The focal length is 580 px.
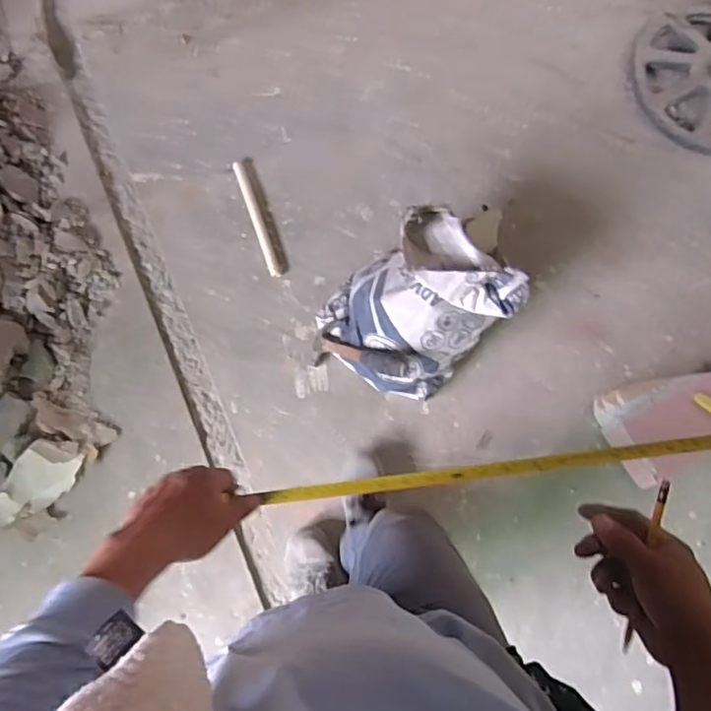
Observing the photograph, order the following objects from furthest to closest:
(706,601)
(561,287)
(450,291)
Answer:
(561,287) > (450,291) > (706,601)

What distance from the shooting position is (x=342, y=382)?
1.415m

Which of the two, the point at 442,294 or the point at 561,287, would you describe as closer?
the point at 442,294

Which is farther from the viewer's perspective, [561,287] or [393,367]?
[561,287]

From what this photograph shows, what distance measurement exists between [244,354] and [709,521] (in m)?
1.171

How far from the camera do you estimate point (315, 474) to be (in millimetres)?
1361

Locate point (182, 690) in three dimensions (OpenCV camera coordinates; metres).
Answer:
(-0.073, 0.142, 0.244)

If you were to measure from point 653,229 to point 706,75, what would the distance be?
1.501 ft

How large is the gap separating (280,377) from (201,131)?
2.315ft

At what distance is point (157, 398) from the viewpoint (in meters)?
1.395

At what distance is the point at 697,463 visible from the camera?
1.321 metres

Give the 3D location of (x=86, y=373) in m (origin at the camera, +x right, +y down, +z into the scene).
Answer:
(-0.647, 0.044, 1.387)

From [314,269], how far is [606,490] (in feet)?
2.873

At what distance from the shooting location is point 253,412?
1386 millimetres

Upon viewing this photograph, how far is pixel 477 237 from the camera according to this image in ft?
4.628

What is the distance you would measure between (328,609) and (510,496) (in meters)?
0.919

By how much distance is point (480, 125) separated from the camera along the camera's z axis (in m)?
1.565

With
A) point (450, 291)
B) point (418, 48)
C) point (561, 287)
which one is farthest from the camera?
point (418, 48)

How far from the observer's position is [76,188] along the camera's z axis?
1490mm

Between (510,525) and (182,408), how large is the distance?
2.702ft

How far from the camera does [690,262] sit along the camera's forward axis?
1479 millimetres

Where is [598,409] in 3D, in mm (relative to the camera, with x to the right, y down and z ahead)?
(579, 128, 1377)

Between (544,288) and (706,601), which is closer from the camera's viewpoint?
(706,601)
